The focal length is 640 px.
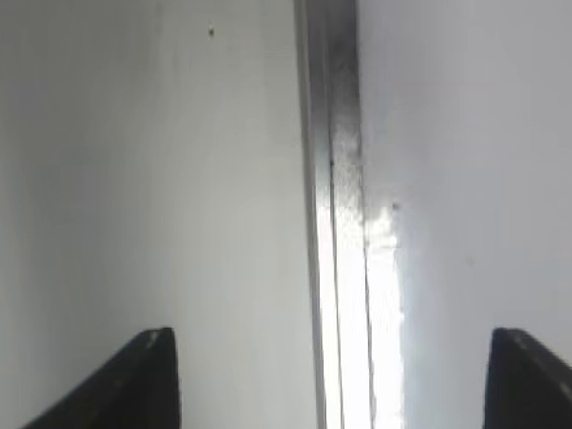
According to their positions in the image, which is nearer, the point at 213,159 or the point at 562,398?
the point at 562,398

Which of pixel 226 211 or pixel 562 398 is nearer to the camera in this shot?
pixel 562 398

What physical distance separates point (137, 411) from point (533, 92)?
0.169 m

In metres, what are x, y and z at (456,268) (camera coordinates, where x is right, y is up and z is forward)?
(0.061, -0.019, 0.226)

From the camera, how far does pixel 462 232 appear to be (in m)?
0.223

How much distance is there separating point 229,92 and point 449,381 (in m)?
0.131

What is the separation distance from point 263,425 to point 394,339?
0.060m

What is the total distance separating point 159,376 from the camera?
4.34 inches

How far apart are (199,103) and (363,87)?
5.5cm

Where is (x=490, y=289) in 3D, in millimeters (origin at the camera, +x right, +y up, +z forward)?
(73, -27, 228)

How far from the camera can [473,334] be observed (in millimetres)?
232

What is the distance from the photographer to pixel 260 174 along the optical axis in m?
0.220

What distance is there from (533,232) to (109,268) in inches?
5.89

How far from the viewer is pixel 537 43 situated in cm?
20.7

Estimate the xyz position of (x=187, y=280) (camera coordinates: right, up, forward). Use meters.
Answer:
(-0.035, -0.023, 0.229)

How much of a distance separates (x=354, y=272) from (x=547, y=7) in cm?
10.8

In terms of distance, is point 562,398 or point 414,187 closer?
point 562,398

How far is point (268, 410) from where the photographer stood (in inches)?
9.51

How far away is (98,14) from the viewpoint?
0.207 meters

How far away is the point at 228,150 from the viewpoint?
0.218 meters

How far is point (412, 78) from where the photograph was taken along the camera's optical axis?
0.688 feet
